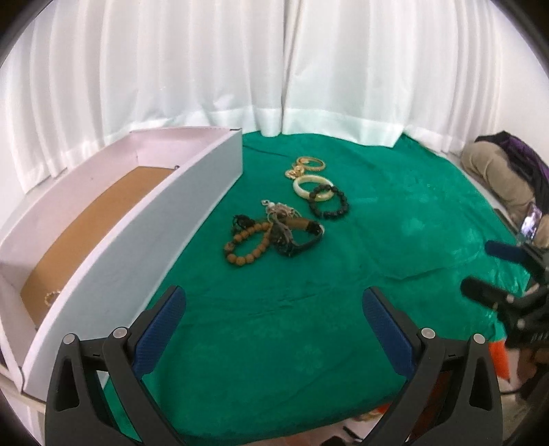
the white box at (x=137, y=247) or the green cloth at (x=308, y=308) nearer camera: the white box
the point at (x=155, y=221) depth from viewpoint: 7.8 in
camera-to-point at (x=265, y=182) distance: 15.7 in
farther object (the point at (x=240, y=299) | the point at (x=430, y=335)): the point at (x=240, y=299)
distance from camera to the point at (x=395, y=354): 2.5 in
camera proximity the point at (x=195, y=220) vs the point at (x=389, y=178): the point at (x=195, y=220)
